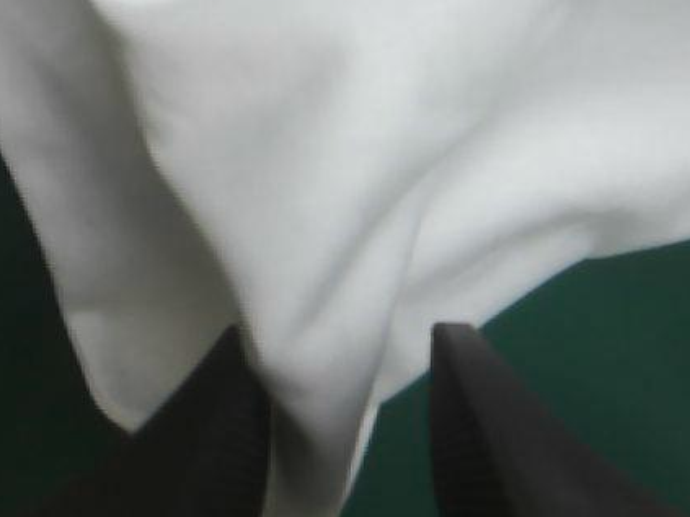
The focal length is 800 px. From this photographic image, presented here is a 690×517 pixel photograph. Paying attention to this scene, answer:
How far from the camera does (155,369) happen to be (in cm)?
17.1

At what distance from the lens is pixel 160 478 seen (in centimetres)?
7.9

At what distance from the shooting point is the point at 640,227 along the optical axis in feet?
0.612

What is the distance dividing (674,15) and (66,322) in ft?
0.467

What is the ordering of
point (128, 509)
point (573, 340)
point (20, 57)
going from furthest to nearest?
point (573, 340) → point (20, 57) → point (128, 509)

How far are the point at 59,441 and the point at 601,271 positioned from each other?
128 mm

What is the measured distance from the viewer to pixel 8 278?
0.527 feet

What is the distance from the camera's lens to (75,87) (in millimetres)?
143

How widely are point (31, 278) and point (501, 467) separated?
11.2cm

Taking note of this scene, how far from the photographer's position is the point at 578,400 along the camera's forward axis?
20.9 centimetres

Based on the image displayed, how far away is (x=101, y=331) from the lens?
16.7cm

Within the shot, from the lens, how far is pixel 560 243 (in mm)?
182

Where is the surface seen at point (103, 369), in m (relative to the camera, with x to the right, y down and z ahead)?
(-0.049, 0.022, 0.169)

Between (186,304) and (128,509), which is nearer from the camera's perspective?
(128,509)

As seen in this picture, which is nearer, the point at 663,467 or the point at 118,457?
the point at 118,457

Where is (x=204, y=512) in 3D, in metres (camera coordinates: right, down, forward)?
(-0.013, 0.023, 0.077)

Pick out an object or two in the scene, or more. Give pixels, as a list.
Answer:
- T-shirt [454, 62]

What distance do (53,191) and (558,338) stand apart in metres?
0.122
